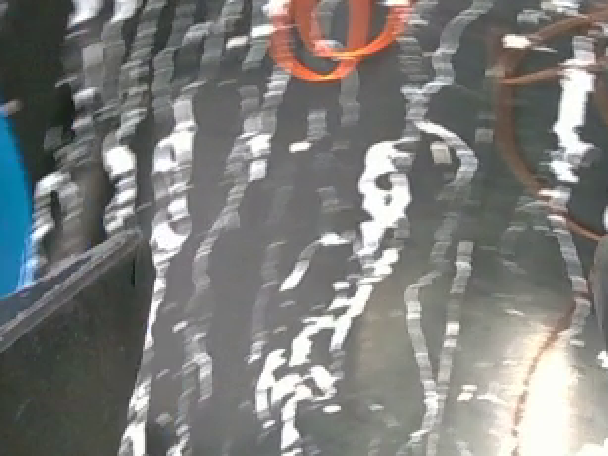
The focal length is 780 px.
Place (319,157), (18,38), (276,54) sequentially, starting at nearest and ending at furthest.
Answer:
(319,157), (276,54), (18,38)

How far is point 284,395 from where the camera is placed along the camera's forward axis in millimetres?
425

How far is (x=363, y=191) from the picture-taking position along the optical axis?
40.7 centimetres

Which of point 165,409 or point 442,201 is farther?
point 165,409

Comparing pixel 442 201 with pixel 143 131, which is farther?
pixel 143 131

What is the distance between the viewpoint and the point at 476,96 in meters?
0.370

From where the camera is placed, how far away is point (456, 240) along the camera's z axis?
1.211 ft

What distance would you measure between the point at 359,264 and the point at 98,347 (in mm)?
283

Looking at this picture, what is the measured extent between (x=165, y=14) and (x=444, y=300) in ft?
0.944

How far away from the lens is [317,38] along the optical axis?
1.438 ft

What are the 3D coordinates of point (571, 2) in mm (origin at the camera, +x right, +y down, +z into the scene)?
(124, -104, 343)

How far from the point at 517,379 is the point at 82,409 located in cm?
25.9

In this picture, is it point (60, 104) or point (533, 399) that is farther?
point (60, 104)

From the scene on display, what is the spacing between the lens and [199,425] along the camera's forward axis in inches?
18.18

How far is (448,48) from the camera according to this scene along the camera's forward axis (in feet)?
1.255

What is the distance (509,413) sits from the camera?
34.3cm

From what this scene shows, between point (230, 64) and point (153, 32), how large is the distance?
0.084m

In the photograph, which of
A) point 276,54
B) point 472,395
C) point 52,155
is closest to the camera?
point 472,395

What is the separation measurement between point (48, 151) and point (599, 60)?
41.2cm

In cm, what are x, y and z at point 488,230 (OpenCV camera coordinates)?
(8.6, 0.1, 35.9)

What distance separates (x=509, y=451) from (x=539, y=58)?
0.178 m

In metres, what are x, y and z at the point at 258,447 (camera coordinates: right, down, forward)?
(-0.023, 0.116, 0.432)

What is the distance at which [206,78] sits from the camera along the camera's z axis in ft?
1.617
